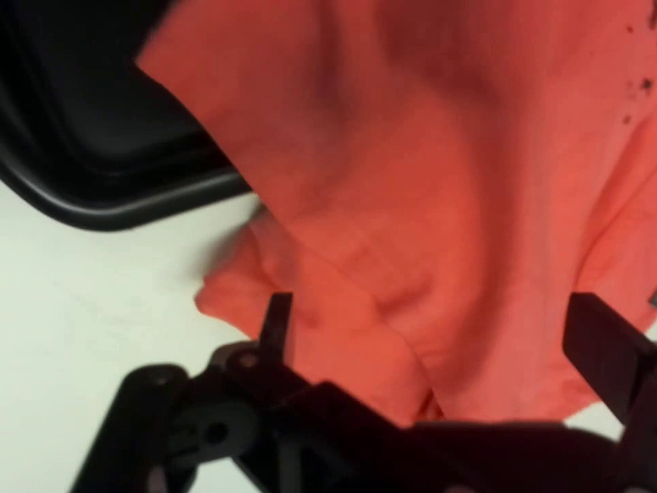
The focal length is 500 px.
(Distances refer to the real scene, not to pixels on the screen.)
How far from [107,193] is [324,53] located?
107mm

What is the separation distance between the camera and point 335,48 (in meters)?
0.189

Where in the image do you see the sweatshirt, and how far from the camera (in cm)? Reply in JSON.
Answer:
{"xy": [382, 191], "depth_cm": 21.6}

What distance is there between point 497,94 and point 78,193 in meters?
0.172

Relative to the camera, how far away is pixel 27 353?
0.839ft

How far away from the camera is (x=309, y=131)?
19.9 centimetres

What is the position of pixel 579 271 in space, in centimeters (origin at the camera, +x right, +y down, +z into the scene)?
(14.9, 1.5, 29.7)

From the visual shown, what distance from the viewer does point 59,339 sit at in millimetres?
257

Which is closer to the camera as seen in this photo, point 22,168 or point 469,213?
point 22,168

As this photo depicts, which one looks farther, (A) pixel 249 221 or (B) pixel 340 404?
(A) pixel 249 221

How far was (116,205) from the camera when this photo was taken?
210 millimetres

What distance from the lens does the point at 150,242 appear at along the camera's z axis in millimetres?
245

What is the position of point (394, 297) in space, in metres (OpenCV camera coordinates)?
(0.032, 0.025, 0.243)

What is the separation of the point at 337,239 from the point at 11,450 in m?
0.221

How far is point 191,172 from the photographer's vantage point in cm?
21.9

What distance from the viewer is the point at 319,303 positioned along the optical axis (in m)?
0.240

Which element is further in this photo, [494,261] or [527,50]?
[494,261]

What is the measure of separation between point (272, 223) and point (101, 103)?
88mm
